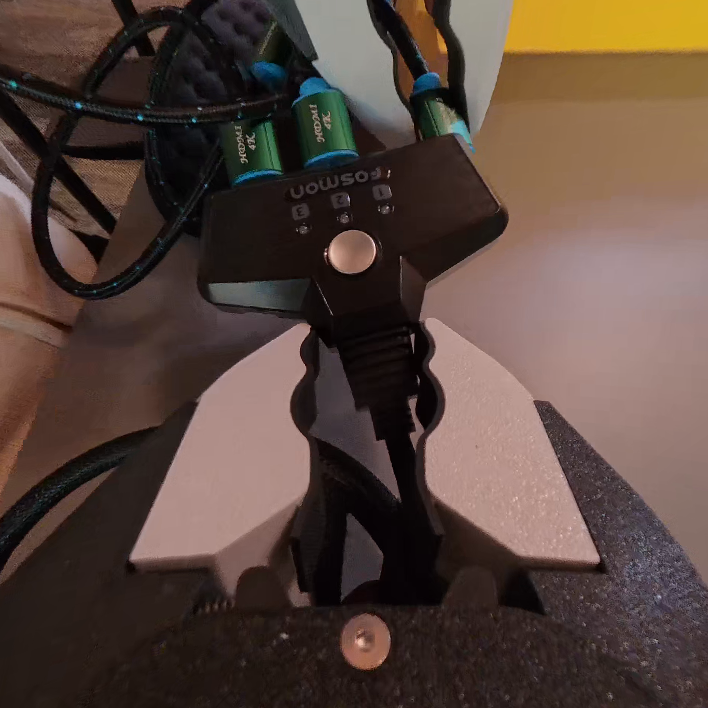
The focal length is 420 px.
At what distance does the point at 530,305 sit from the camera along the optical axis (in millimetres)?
194

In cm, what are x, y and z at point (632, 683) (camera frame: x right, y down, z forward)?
(3.1, 3.7, 4.6)

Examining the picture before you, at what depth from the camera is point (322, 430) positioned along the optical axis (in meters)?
0.177

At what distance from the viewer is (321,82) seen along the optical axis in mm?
149

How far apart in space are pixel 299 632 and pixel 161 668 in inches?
0.61

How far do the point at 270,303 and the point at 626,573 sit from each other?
0.361 feet

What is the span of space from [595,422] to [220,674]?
170 mm

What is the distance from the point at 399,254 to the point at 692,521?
0.153 metres

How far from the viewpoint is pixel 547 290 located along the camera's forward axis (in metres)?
0.197

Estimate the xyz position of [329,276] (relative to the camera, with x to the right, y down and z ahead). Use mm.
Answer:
(-7, -23, 126)

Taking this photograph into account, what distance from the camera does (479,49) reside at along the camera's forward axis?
0.143m

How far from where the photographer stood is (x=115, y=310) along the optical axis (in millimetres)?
203

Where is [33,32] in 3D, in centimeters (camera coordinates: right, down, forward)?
(-109.4, -110.2, 148.0)

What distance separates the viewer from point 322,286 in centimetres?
12.5

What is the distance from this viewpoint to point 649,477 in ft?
0.531

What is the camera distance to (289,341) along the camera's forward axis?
11.6 centimetres
